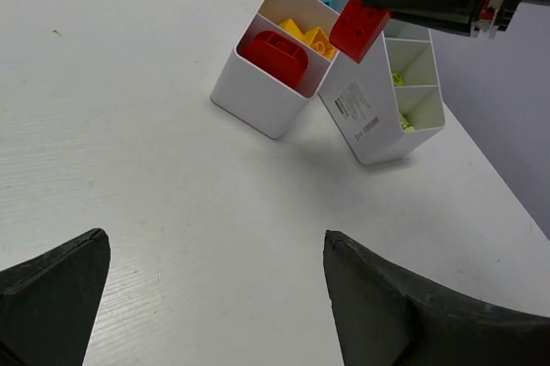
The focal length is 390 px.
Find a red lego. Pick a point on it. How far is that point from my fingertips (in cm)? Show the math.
Where the fingertips would meet: at (214, 238), depth ≈ 14.9 cm
Red lego: at (359, 24), depth ≈ 30.4 cm
Ahead = object depth - fingertip depth = 30.4 - 14.9 = 15.5 cm
Right of the fingertips ≈ 10.9 cm
Down from the fingertips ≈ -15.2 cm
Distance = √(ahead² + right² + down²) = √(15.5² + 10.9² + (-15.2)²) = 24.3 cm
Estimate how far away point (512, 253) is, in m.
0.522
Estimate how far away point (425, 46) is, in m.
0.475
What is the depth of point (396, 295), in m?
0.084
